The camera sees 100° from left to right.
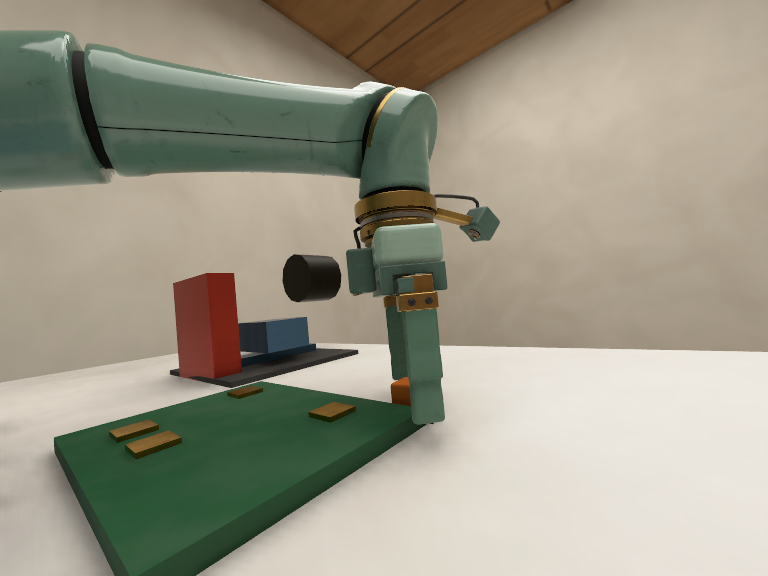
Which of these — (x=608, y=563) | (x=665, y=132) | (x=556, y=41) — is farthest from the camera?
(x=556, y=41)

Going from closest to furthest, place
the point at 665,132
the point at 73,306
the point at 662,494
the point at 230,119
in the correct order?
the point at 662,494 → the point at 230,119 → the point at 73,306 → the point at 665,132

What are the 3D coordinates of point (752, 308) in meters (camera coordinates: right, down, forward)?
(1.878, 0.104, 1.663)

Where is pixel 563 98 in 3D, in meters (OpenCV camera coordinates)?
(1.196, -1.263, 2.174)

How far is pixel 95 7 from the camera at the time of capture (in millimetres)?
1310

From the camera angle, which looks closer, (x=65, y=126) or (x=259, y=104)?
(x=65, y=126)

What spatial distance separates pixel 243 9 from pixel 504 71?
1.778m

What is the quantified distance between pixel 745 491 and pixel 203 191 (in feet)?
6.009

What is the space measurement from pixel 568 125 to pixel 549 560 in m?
2.629

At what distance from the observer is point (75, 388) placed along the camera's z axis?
21.24 inches

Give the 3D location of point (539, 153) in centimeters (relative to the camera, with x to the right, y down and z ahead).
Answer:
(108.7, -94.0, 228.0)

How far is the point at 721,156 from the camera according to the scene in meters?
1.715

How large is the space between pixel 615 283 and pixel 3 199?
286.6 cm

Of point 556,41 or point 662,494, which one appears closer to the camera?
point 662,494

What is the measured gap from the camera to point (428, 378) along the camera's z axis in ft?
0.675

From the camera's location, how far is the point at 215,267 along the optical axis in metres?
1.568

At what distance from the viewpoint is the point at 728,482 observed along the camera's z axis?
0.148 metres

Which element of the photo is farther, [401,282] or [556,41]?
[556,41]

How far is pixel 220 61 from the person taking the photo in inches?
66.42

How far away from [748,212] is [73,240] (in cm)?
303.4

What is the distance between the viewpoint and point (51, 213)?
1157 mm

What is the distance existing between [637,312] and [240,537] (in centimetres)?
241.7

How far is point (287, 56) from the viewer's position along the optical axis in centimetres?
202.0
